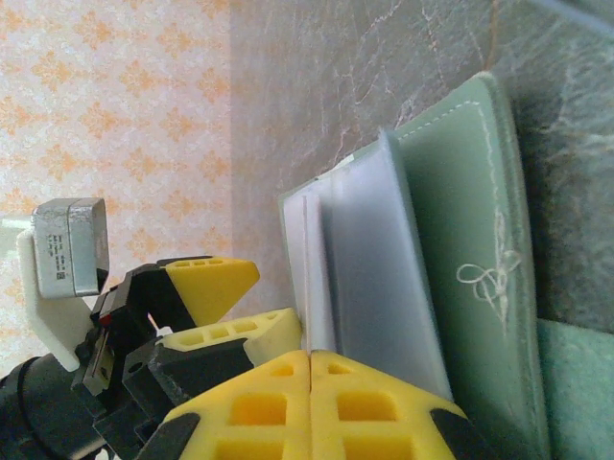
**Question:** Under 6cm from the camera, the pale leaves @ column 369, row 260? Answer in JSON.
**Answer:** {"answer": false}

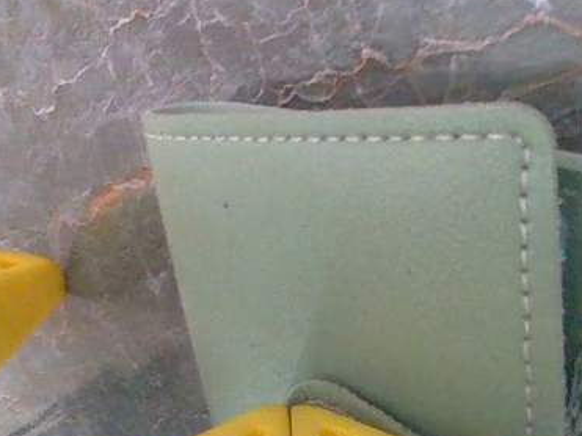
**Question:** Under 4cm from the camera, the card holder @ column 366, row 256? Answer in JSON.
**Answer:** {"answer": false}

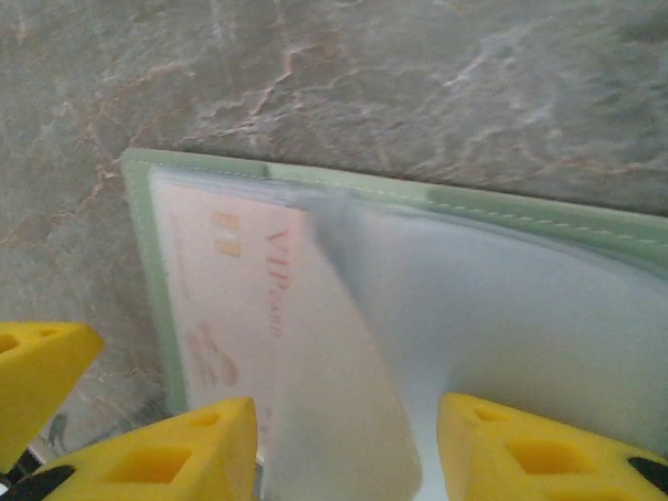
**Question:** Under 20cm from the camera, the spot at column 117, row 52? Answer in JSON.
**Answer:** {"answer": true}

